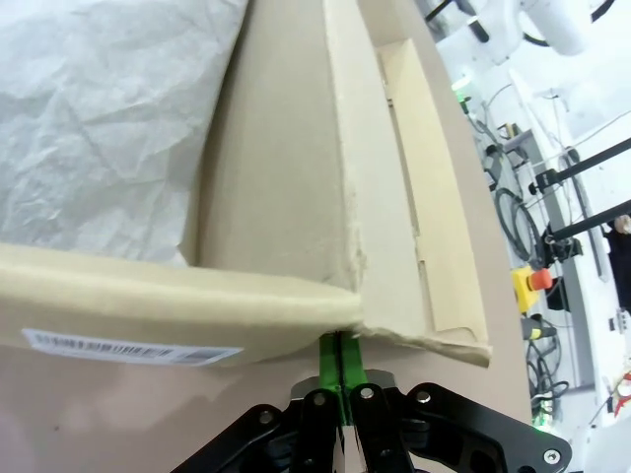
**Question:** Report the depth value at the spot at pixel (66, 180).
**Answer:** Around 3.4 in.

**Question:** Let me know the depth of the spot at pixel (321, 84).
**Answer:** Around 4.1 in.

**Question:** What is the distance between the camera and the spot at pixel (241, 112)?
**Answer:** Around 6.3 in.

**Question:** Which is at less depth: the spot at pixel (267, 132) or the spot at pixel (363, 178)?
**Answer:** The spot at pixel (363, 178).

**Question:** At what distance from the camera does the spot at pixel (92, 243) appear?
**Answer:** Around 3.8 in.

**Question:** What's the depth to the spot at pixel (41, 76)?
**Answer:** Around 2.8 in.

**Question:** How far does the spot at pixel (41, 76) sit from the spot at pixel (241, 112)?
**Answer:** Around 3.9 in.

